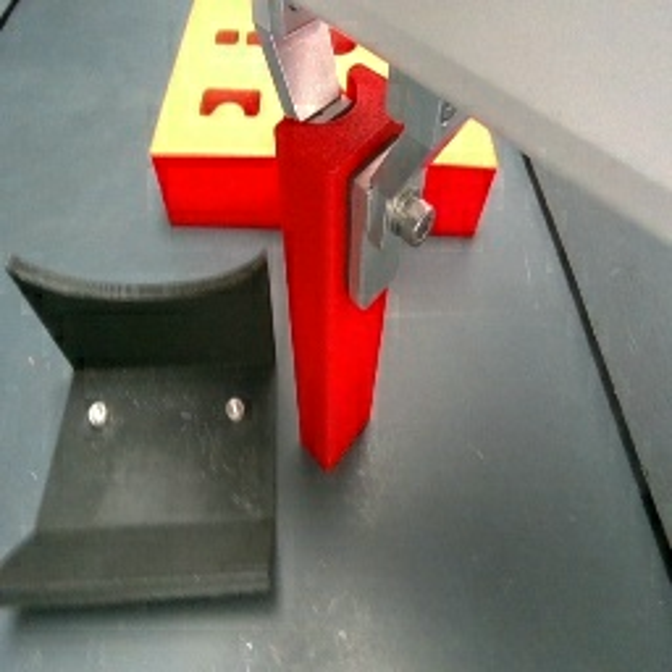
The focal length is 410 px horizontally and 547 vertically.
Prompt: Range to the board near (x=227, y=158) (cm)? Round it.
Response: The camera is 27cm from the board near (x=227, y=158).

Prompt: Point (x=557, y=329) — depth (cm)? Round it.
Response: Close to 28cm.

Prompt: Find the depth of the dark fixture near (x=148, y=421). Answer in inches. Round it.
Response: Depth: 9in.

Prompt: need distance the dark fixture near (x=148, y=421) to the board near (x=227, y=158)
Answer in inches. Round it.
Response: Just about 5in.

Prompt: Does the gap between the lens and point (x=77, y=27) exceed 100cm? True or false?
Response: False.

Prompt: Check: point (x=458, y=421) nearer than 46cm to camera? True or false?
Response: True.

